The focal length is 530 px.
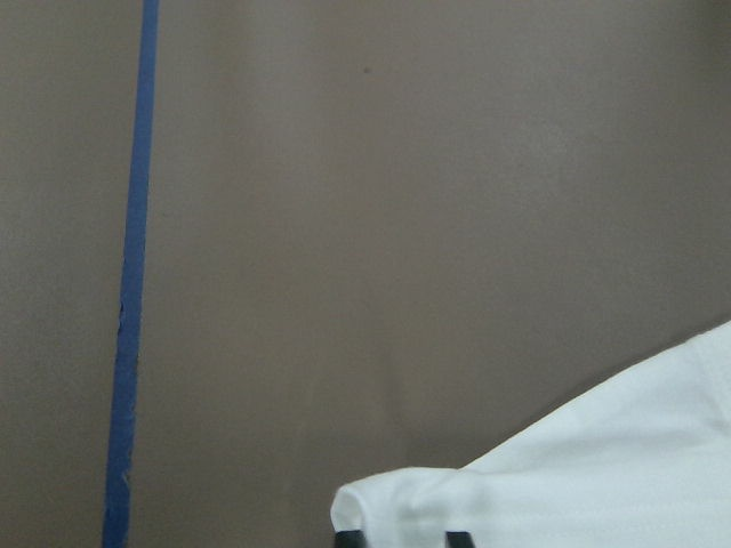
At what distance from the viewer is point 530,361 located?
0.222 meters

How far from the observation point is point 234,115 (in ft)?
0.924

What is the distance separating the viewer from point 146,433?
0.216m

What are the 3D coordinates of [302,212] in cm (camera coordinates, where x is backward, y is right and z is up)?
(-25.6, -3.1, 3.1)

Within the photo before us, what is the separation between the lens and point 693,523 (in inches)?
7.56

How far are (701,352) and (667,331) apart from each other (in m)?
0.015

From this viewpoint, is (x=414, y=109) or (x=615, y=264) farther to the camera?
(x=414, y=109)

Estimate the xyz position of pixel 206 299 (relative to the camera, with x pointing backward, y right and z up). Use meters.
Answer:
(-0.239, -0.072, -0.010)

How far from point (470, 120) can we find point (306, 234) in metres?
0.104

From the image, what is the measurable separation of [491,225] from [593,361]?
0.244 feet

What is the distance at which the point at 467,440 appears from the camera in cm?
21.0

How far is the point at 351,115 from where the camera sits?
0.278 meters

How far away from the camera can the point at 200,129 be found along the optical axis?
0.915 feet

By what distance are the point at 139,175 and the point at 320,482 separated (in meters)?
0.175

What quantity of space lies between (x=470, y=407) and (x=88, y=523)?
155 mm

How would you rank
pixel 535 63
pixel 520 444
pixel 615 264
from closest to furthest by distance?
pixel 520 444, pixel 615 264, pixel 535 63

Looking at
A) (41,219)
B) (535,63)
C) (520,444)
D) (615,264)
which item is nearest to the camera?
(520,444)

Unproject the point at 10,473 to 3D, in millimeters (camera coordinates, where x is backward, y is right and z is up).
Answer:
(-213, -143, -79)

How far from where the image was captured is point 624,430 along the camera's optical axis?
0.204m

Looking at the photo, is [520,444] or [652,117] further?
[652,117]

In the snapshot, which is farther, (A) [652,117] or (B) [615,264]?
(A) [652,117]

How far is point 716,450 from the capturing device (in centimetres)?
20.2

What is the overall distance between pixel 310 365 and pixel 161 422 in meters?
0.065
